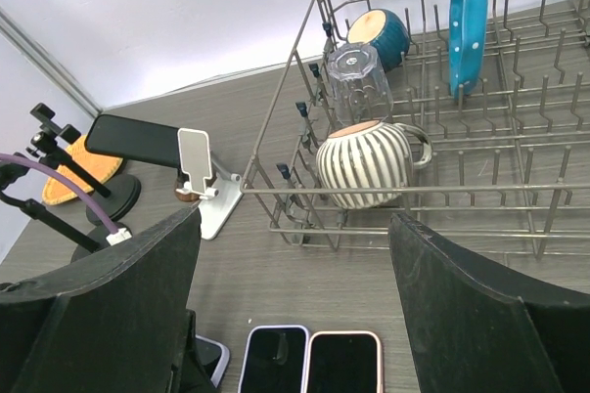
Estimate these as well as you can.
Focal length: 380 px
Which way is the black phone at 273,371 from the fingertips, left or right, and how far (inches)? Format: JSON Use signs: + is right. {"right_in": -1.0}
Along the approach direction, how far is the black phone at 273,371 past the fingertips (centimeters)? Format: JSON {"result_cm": 1.6}
